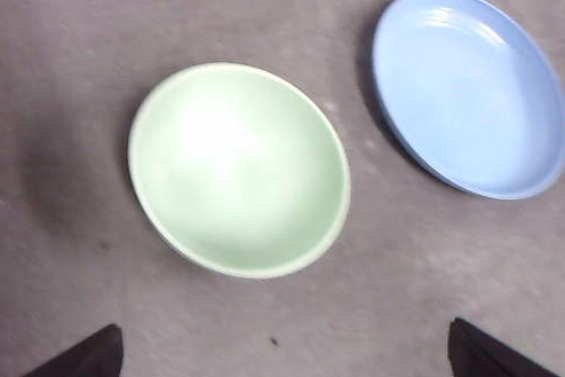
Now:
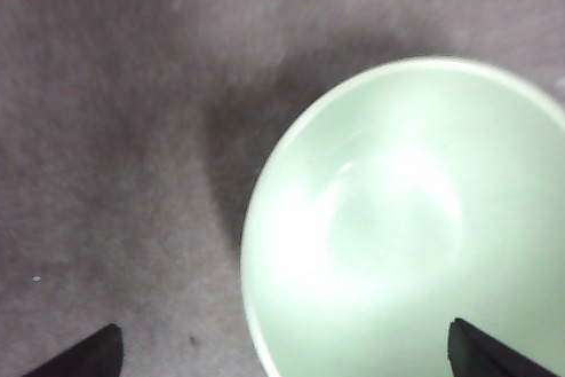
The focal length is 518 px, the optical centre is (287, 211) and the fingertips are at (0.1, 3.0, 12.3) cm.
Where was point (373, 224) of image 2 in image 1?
[212, 174]
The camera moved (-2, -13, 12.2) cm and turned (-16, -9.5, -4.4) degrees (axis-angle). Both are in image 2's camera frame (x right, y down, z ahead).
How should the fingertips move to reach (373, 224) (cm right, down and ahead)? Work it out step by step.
In image 1: (212, 174)
Lens distortion: small
Without the rotation = (212, 174) rotated by (16, 9.5, 4.4) degrees = (306, 20)
Shift in y = 20 - 224 = -204 px
Pixels from centre = 20 - 211 = -191 px
Depth = (focal length * move down - pixels from centre * move ahead) / shift = (518 * (-13) - (-191) * 12.2) / (-204) = (-6734 - (-2330.2)) / (-204) = -4403.8 / (-204) = 21.6 cm
Right of the camera = (x - centre x) * depth / focal length = (373 - 287) * 21.6 / 518 = 3.6 cm
Down from the camera = (y - centre y) * depth / focal length = (224 - 211) * 21.6 / 518 = 0.5 cm
Offset = (right, down, depth) - fingertips = (3.6, 0.5, 21.6) - (0.1, 3.0, 12.3) = (3.5, -2.5, 9.3) cm
If I closed now, would that point be between the fingertips? no
